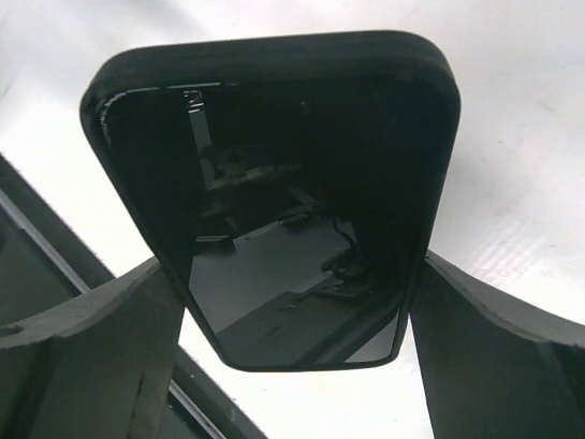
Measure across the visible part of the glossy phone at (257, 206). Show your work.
True size ≈ 7.6 cm
Edges: (129, 214), (440, 196)
Size in pixels = √((440 − 129)² + (214 − 196)²) = 312 px
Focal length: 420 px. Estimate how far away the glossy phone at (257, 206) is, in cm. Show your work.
Distance from the camera = focal length × true size ÷ size in pixels = 420 × 7.6 ÷ 312 = 10.2 cm
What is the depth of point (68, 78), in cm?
33.3
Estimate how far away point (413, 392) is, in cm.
25.1
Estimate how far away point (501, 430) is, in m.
0.076
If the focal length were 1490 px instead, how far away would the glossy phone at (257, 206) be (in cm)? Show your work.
Distance from the camera = focal length × true size ÷ size in pixels = 1490 × 7.6 ÷ 312 = 36.3 cm
